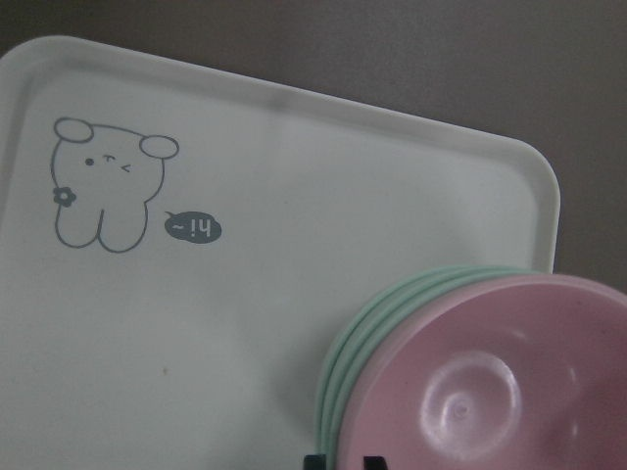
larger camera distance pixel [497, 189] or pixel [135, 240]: Pixel [497, 189].
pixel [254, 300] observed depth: 23.5 cm.
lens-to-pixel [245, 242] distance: 23.6 cm.
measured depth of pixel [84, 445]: 21.5 cm.
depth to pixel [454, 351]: 20.5 cm.
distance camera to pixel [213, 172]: 23.4 cm.
